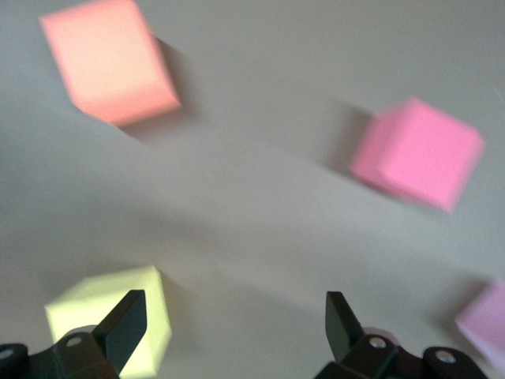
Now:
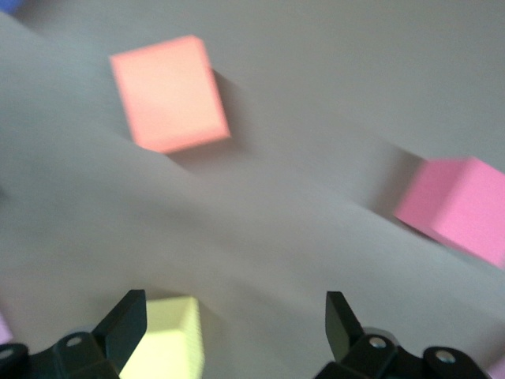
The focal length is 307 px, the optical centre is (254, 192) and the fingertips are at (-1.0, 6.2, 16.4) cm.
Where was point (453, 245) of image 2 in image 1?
[406, 194]
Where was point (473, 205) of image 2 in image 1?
[417, 147]
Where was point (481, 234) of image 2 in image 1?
[428, 176]
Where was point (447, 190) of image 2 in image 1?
[392, 134]
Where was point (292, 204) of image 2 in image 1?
[249, 168]
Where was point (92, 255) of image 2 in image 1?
[51, 233]
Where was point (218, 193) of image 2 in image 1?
[174, 163]
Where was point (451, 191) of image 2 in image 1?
[395, 134]
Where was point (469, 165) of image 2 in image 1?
[410, 106]
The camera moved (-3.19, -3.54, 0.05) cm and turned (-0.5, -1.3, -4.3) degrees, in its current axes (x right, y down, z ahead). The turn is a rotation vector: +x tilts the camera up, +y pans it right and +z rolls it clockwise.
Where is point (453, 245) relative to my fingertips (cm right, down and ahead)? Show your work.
Match in image 1: (406, 194)
Lens distortion: small
With the camera's turn undone = (406, 194) rotated by (0.5, 1.3, 4.3) degrees = (414, 203)
Disparity in y = 203 − 245 = -42 px
Pixels from centre = 203 − 192 = 11 px
Depth = (focal length × move down − pixels from centre × move ahead) / disparity = (307 × (-3.54) − 11 × 0.05) / (-42) = (-1086.78 − 0.55) / (-42) = -1087.33 / (-42) = 25.9 cm
Right of the camera = (x − centre x) × depth / focal length = (453 − 254) × 25.9 / 307 = 16.8 cm
Down from the camera = (y − centre y) × depth / focal length = (245 − 192) × 25.9 / 307 = 4.5 cm
Offset = (right, down, depth) − fingertips = (16.8, 4.5, 25.9) − (-1.0, 6.2, 16.4) = (17.8, -1.7, 9.5) cm
Between the fingers? no
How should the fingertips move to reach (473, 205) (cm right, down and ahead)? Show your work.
Match in image 1: (417, 147)
Lens distortion: small
With the camera's turn undone = (417, 147) rotated by (0.5, 1.3, 4.3) degrees = (429, 156)
Disparity in y = 156 − 205 = -49 px
Pixels from centre = 156 − 192 = -36 px
Depth = (focal length × move down − pixels from centre × move ahead) / disparity = (307 × (-3.54) − (-36) × 0.05) / (-49) = (-1086.78 − (-1.8)) / (-49) = -1084.98 / (-49) = 22.1 cm
Right of the camera ≈ 15.9 cm
Down from the camera ≈ 0.9 cm
Offset = (right, down, depth) − fingertips = (15.9, 0.9, 22.1) − (-1.0, 6.2, 16.4) = (16.9, -5.3, 5.7) cm
Between the fingers? no
